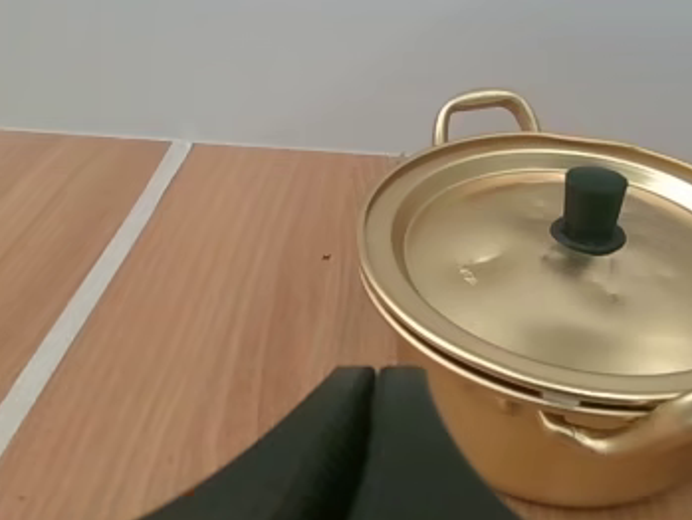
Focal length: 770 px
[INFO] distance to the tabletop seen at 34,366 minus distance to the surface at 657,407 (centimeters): 13
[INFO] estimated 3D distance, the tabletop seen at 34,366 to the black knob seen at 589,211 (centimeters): 23
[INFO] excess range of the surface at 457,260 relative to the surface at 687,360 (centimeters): 5
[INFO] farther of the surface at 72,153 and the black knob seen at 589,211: surface at 72,153
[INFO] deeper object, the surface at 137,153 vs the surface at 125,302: surface at 137,153
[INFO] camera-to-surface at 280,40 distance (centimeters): 46
